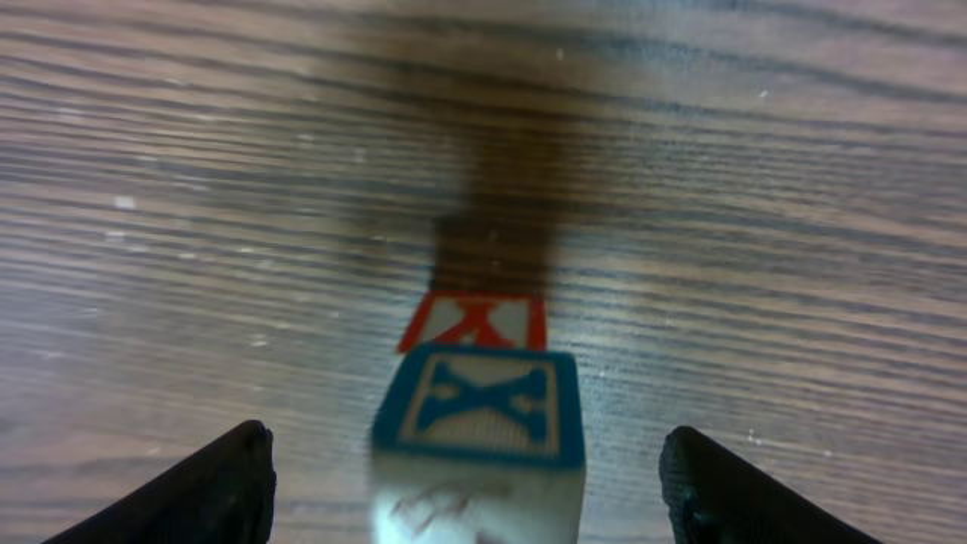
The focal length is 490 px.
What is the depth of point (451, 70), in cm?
10.3
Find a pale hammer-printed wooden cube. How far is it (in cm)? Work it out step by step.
Pixel: (478, 435)
Endpoints: (372, 444), (583, 444)
Size in pixels = 583 - 372 = 211 px
Physical size ≈ 3.0 cm
Depth = focal length · physical size / size in pixels = 490 · 3.0 / 211 = 7.0 cm
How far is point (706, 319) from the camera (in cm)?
11.7
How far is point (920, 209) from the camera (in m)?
0.102
